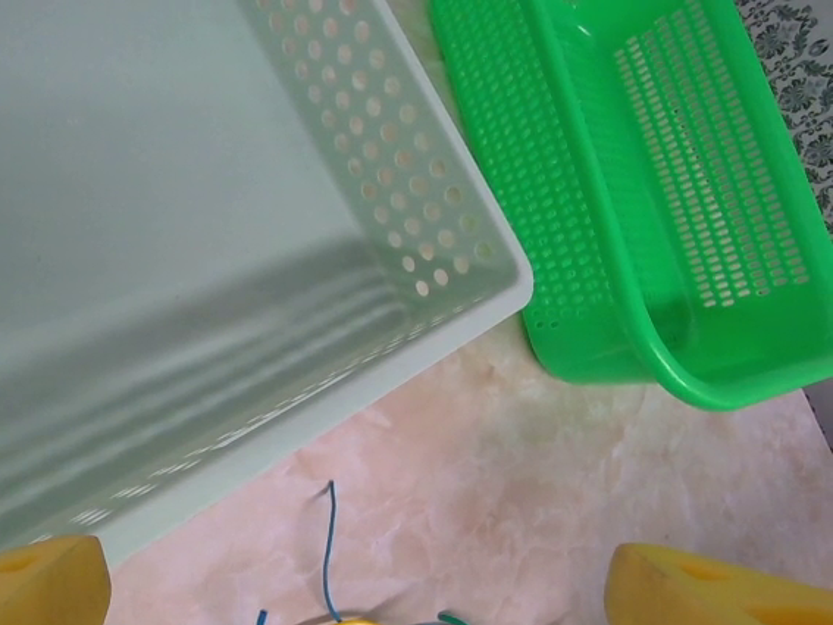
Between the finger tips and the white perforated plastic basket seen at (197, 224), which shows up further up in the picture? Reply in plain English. In the picture, the white perforated plastic basket seen at (197, 224) appears further up.
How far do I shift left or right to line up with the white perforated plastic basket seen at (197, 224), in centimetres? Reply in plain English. 7.6 cm left.
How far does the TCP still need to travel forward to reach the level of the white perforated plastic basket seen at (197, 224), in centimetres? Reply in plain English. 20.3 cm.
